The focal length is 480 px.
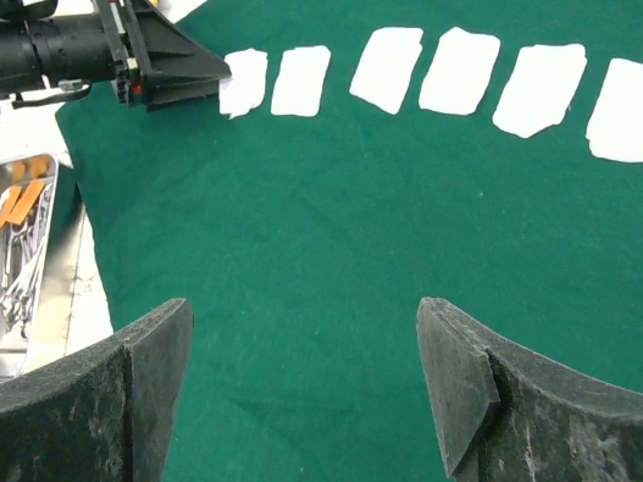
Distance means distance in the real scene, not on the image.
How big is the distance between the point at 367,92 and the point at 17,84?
29.0 cm

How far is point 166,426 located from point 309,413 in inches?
10.18

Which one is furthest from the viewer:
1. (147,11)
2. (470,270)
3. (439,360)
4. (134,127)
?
(134,127)

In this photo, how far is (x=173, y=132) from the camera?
49.3 cm

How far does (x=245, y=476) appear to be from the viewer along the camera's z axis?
37.3 cm

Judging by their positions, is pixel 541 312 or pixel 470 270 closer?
pixel 541 312

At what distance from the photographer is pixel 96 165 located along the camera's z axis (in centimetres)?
52.0

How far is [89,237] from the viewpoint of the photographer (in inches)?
19.88

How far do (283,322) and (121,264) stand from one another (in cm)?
19.0

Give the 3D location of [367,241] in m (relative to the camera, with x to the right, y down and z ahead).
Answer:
(0.037, 0.000, 0.385)

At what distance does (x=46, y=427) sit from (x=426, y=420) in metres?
0.304

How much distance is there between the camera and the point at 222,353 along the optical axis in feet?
1.339

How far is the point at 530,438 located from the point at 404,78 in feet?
1.237

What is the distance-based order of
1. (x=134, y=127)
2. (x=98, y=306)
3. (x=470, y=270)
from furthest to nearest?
(x=134, y=127) → (x=98, y=306) → (x=470, y=270)

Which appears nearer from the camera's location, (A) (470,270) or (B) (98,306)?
(A) (470,270)

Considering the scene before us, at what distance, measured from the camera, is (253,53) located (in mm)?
480

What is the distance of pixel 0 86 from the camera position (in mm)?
382

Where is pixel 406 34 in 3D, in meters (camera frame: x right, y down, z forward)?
(0.075, -0.180, 0.419)

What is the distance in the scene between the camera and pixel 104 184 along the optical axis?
0.509 metres

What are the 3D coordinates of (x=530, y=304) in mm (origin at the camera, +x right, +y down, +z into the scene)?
(144, 44, 328)

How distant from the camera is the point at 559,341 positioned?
1.036 ft

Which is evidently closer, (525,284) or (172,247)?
(525,284)

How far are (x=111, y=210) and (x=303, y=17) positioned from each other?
0.897ft
